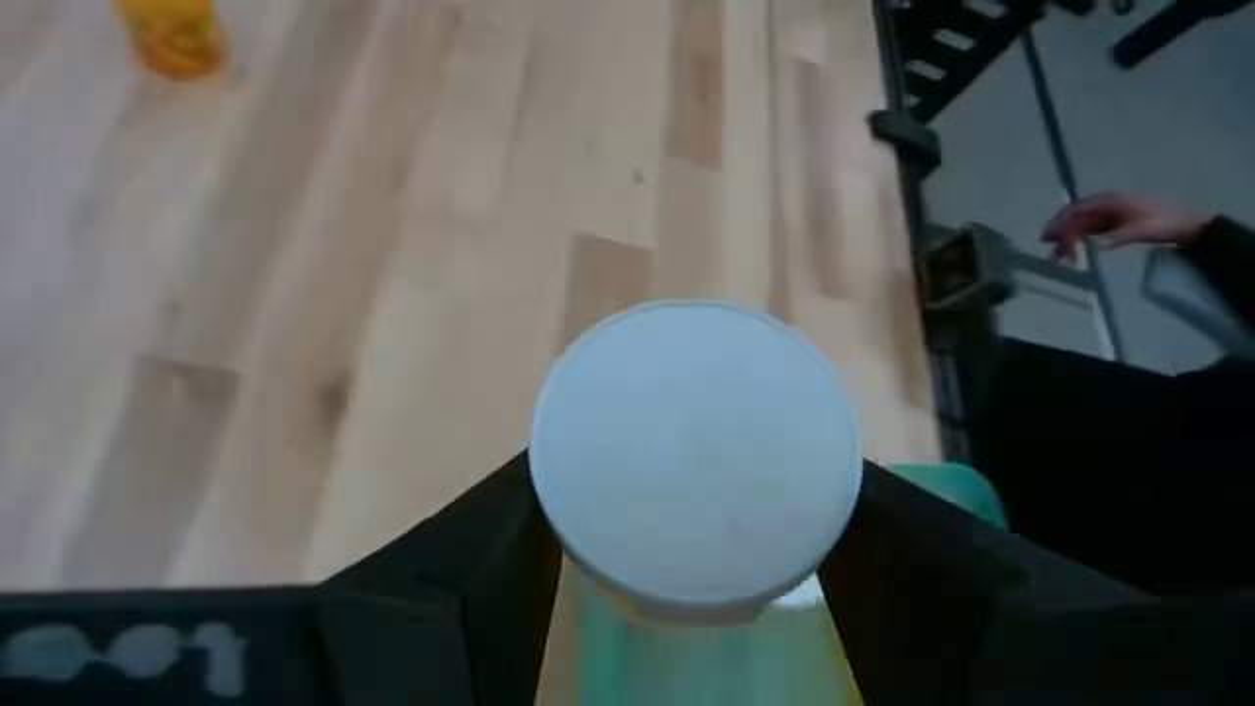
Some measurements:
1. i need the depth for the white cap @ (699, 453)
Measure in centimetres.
approx. 8.5 cm
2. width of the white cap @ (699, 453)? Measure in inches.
approx. 1.7 in
